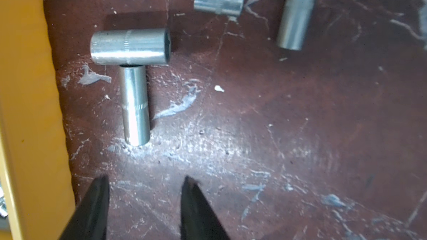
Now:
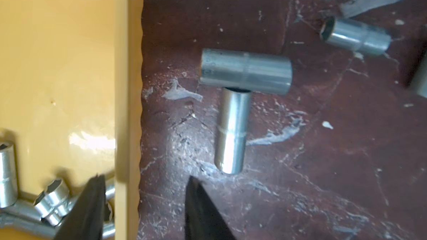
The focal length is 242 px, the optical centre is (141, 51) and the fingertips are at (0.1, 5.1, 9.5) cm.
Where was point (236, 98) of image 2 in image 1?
[129, 73]
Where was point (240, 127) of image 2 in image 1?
[139, 101]
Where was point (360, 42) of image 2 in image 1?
[219, 4]
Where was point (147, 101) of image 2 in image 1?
[67, 89]
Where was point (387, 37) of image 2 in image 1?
out of view
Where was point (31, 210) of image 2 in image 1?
out of view
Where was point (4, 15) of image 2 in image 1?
out of view
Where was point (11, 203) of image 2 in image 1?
out of view
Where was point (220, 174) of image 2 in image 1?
[139, 149]
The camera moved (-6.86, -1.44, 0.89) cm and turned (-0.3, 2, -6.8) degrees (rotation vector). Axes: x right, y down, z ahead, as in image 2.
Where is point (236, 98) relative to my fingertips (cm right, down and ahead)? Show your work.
In image 1: (129, 73)
Lens distortion: small
Corrected for the turn = (129, 73) rotated by (0.3, -2, 6.8) degrees = (118, 70)
Parallax in x = 118 − 236 = -118 px
Pixels from centre = 118 − 141 = -23 px
Depth = (focal length × move right − pixels from centre × move ahead) / parallax = (242 × (-6.86) − (-23) × 0.89) / (-118) = (-1660.12 − (-20.47)) / (-118) = -1639.65 / (-118) = 13.9 cm
Right of the camera ≈ 5.4 cm
Down from the camera ≈ 2.5 cm
Offset = (right, down, depth) − fingertips = (5.4, 2.5, 13.9) − (0.1, 5.1, 9.5) = (5.3, -2.6, 4.4) cm
Would closing now pinch that exact spot? no
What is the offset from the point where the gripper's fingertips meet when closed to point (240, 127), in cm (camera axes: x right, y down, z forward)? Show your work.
In image 1: (139, 101)
Lens distortion: small
Corrected for the turn = (139, 101) rotated by (0.3, -2, 6.8) degrees = (125, 99)
Parallax in x = 125 − 240 = -115 px
Pixels from centre = 125 − 141 = -16 px
Depth = (focal length × move right − pixels from centre × move ahead) / parallax = (242 × (-6.86) − (-16) × 0.89) / (-115) = (-1660.12 − (-14.24)) / (-115) = -1645.88 / (-115) = 14.3 cm
Right of the camera ≈ 5.9 cm
Down from the camera ≈ 4.2 cm
Offset = (right, down, depth) − fingertips = (5.9, 4.2, 14.3) − (0.1, 5.1, 9.5) = (5.8, -0.9, 4.8) cm
Would closing now pinch that exact spot? no
